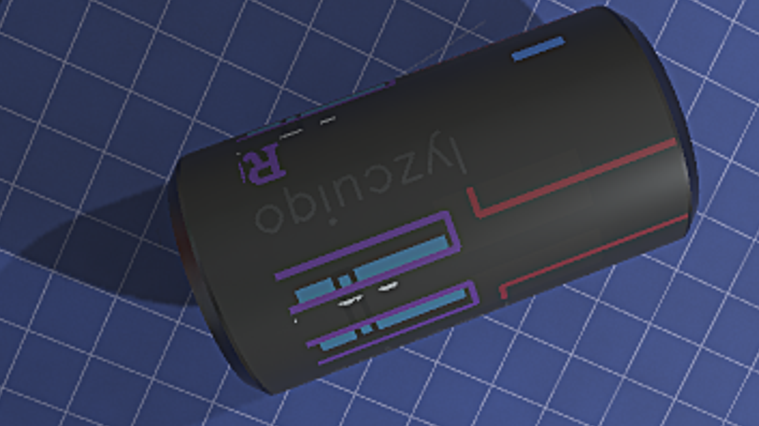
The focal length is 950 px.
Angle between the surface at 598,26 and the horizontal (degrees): 61 degrees
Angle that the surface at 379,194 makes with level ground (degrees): 18 degrees
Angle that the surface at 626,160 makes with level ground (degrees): 4 degrees
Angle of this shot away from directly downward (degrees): 8 degrees
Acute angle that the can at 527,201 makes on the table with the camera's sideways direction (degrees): 21 degrees
